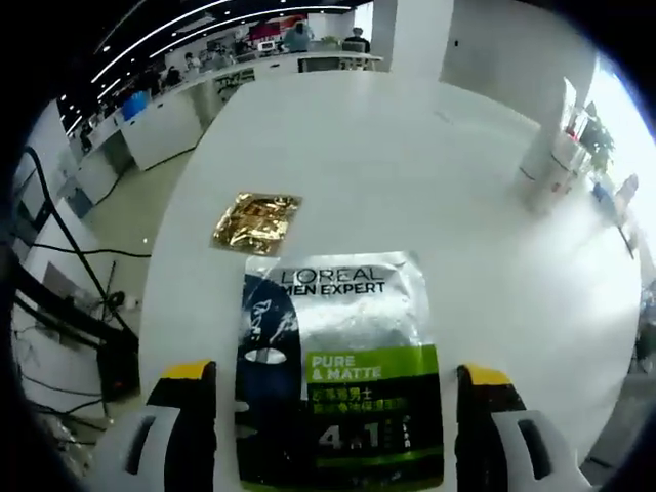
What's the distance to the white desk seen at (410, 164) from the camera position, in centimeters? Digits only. 21.5
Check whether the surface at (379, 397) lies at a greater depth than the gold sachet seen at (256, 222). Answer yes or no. No
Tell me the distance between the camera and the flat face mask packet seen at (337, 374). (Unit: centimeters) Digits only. 11.2
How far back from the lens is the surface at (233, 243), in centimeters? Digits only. 15.9
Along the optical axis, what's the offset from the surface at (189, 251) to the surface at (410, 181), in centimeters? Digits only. 4.2
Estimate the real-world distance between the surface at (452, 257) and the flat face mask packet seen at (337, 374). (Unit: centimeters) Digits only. 12.0
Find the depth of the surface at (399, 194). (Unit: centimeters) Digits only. 18.8
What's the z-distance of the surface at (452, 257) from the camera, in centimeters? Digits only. 15.4
